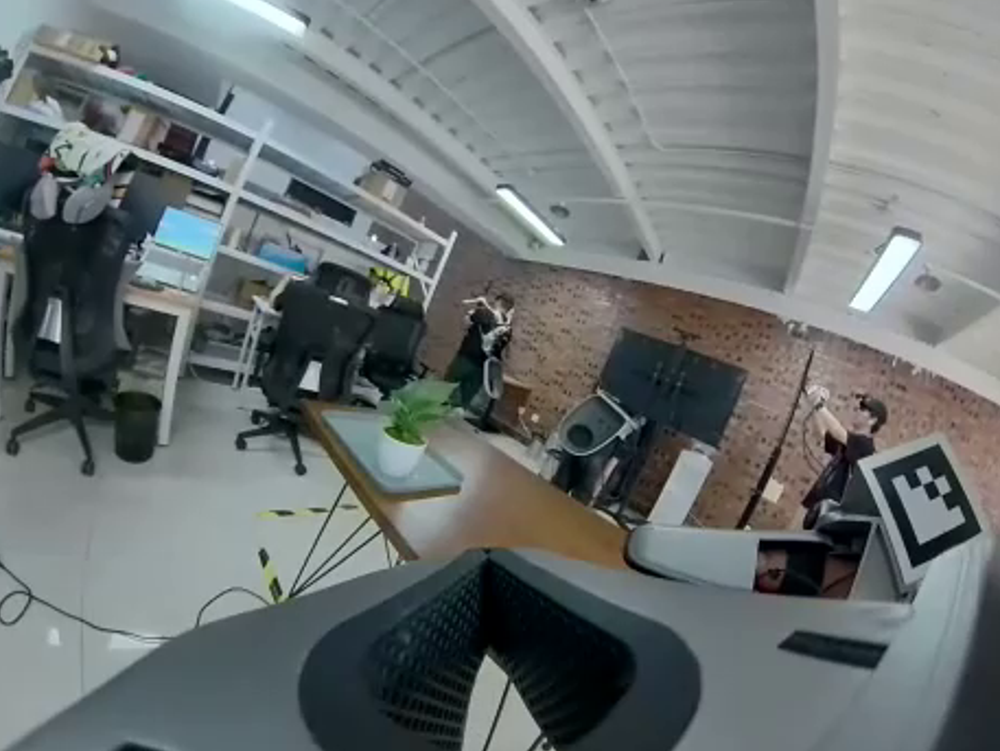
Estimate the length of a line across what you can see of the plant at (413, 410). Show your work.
Real size ≈ 14.6 cm
Endpoints: (392, 436), (439, 381)
Size in pixels = √((439 − 392)² + (436 − 381)²) = 72 px
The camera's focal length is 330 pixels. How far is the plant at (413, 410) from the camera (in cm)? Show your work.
Depth = focal length × real size / size in pixels = 330 × 14.6 / 72 = 66.9 cm
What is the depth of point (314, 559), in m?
1.14
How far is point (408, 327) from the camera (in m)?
3.08
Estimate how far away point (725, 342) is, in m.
3.04
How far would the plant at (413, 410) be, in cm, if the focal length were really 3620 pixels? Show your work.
Depth = focal length × real size / size in pixels = 3620 × 14.6 / 72 = 734.1 cm
